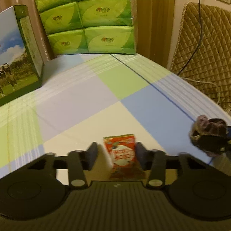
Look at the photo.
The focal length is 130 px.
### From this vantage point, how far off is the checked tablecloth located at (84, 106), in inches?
~8.7 inches

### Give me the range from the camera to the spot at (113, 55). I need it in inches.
~13.1 inches

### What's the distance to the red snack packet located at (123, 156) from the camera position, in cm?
~15.0 centimetres

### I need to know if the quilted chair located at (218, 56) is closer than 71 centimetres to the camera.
yes

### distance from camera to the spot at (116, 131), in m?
~0.189 metres

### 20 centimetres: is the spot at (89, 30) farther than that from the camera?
yes

